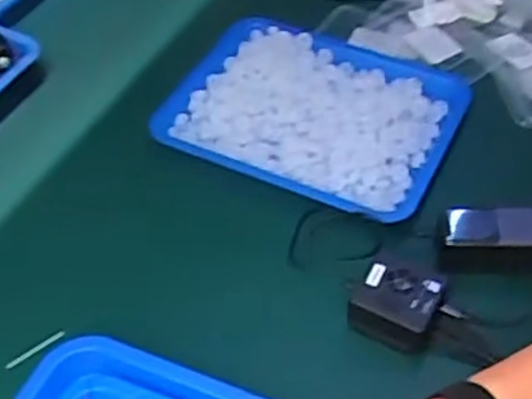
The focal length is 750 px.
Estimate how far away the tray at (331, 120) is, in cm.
88.2
